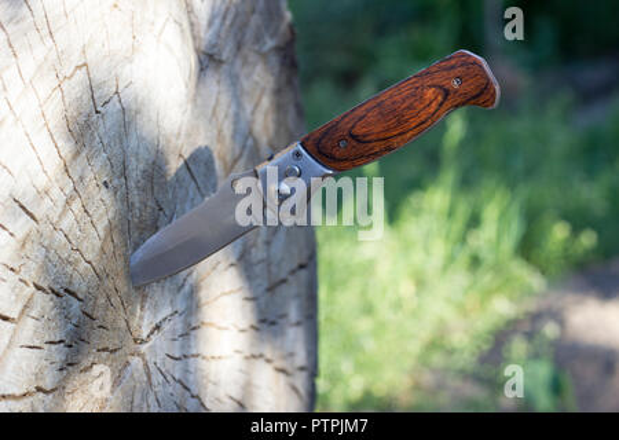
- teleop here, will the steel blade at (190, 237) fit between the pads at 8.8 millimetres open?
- No
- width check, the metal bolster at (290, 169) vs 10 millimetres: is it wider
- Yes
